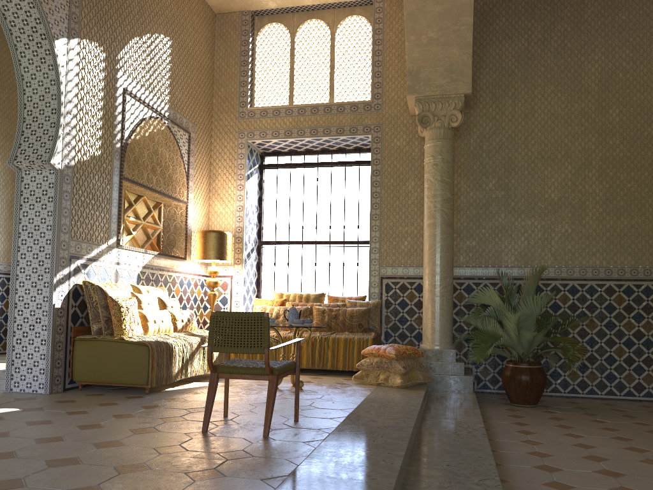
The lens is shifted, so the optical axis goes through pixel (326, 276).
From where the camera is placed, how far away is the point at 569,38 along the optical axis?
11.3 meters

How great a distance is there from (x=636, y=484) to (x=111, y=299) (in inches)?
270

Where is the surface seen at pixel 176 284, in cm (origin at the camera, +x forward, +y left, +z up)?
(1130, 299, -17)

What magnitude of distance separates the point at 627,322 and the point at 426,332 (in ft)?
12.6

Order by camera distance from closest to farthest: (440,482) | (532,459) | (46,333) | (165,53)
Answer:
(440,482)
(532,459)
(46,333)
(165,53)

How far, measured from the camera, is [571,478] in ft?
18.3

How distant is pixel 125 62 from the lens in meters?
9.46

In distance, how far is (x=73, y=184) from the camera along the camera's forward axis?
820 centimetres

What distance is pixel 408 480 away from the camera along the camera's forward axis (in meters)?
4.80

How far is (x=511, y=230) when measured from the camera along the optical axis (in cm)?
1133

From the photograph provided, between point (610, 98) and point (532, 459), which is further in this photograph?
point (610, 98)

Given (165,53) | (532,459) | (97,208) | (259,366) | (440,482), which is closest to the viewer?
(440,482)

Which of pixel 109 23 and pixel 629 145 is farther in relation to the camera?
pixel 629 145

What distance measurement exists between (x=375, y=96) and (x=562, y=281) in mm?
5423

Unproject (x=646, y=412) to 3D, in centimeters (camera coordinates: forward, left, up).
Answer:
(946, -536, -228)

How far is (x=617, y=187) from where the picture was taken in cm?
1094

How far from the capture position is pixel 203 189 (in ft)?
40.9

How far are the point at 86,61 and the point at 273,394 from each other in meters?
6.04

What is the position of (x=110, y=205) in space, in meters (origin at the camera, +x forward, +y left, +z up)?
(9.06, 3.47, 1.14)

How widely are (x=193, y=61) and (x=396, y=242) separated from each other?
18.9 feet

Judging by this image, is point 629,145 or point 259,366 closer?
point 259,366

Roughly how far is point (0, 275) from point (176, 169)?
18.5ft

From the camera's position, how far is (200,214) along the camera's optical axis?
40.4 ft
